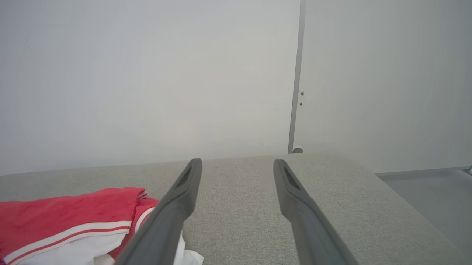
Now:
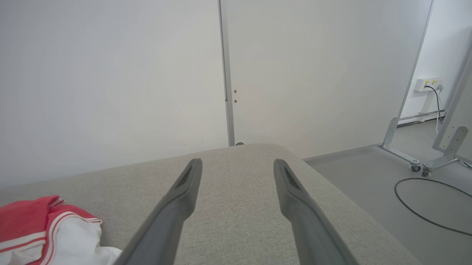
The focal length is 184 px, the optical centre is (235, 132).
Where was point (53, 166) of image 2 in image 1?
[128, 152]
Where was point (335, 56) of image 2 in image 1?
[426, 59]
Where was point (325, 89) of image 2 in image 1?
[408, 96]
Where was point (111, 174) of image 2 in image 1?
[182, 169]
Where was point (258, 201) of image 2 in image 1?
[342, 228]
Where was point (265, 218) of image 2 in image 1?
[353, 251]
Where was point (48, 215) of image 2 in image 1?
[136, 207]
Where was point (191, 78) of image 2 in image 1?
[259, 79]
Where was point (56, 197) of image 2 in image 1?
[143, 190]
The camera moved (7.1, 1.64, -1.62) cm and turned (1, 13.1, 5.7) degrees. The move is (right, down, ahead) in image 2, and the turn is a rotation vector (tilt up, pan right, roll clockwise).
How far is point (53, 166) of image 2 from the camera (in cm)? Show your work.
Same point in image 1: (128, 152)
Lens distortion: too large to triangulate
Estimated depth ≈ 56.4 cm
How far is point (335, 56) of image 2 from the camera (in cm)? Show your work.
Same point in image 1: (426, 59)
Lens distortion: too large to triangulate
Estimated depth ≈ 80.0 cm
